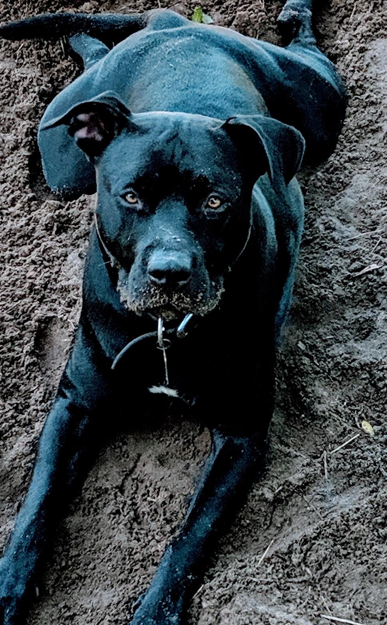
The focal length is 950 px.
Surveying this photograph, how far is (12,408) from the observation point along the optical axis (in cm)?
347

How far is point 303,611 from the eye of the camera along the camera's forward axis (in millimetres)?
2941

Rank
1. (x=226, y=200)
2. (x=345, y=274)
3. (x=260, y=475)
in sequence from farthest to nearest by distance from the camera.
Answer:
1. (x=345, y=274)
2. (x=260, y=475)
3. (x=226, y=200)

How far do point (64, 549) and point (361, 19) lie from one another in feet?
9.72

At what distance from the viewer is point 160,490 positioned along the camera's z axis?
3.31 m

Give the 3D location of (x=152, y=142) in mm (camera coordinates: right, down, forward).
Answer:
(-120, -492, 2749)

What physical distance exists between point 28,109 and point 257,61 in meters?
1.13

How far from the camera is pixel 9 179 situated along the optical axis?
415 centimetres

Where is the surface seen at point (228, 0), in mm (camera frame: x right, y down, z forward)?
(171, -1545, 4710)

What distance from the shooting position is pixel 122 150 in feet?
9.20

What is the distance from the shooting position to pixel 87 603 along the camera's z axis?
3.03m

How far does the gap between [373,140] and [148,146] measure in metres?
1.83

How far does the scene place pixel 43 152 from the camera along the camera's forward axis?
13.0ft

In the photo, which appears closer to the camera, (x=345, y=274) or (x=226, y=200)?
(x=226, y=200)

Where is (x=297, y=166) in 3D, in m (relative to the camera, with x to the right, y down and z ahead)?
(0.34, -0.47, 3.08)

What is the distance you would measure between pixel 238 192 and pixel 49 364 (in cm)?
120

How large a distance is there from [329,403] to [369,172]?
1187 millimetres

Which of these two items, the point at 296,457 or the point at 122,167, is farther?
the point at 296,457

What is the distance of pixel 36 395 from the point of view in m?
3.52

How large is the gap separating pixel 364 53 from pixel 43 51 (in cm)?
153

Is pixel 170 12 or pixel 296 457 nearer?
pixel 296 457

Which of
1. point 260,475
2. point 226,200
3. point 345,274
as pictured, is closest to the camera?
point 226,200

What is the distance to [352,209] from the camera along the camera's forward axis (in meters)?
4.10
